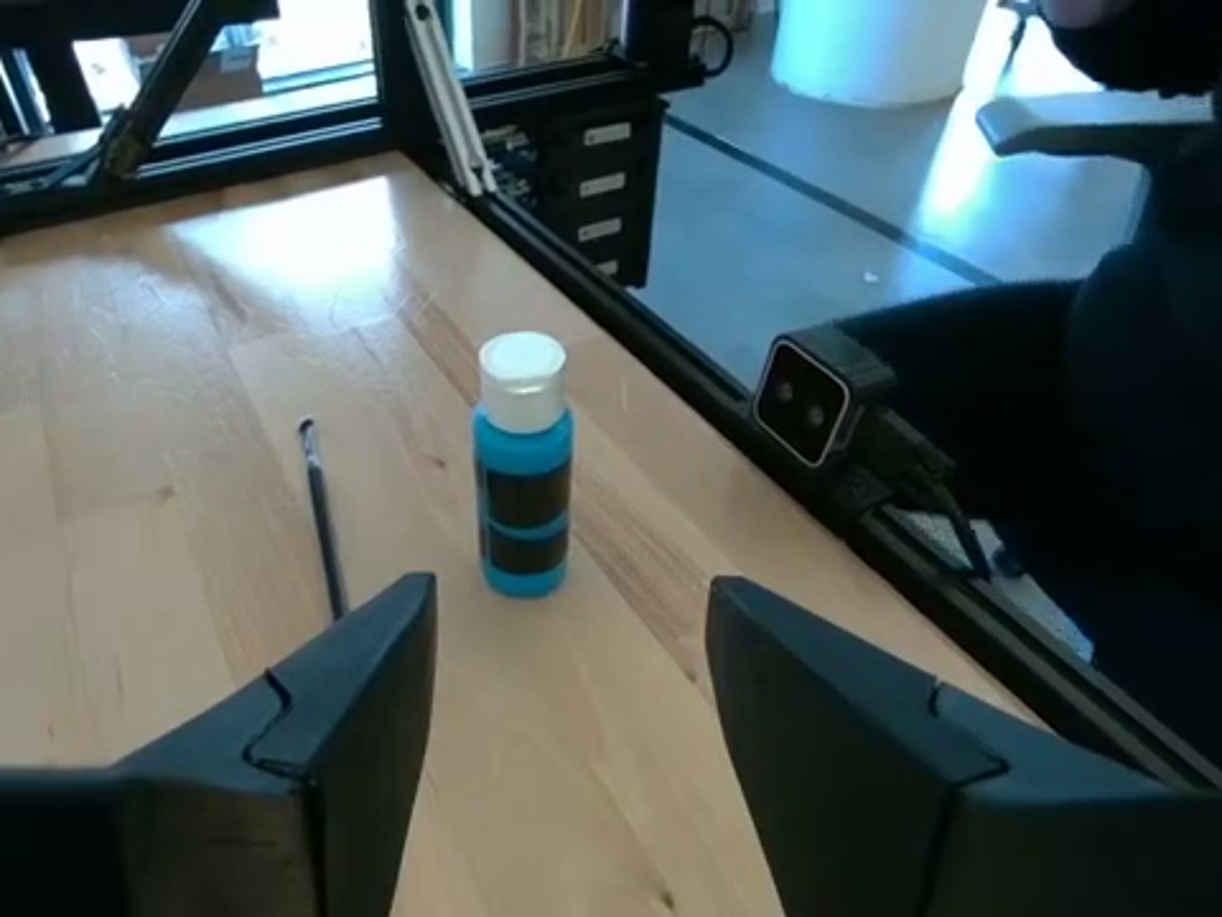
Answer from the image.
[request] Is the blue paint bottle less wide than 0.06 m?
[reply] yes
[request] Would the white cap @ [523, 357] turn out too wide for fingers spreading to 0.01 m?
[reply] yes
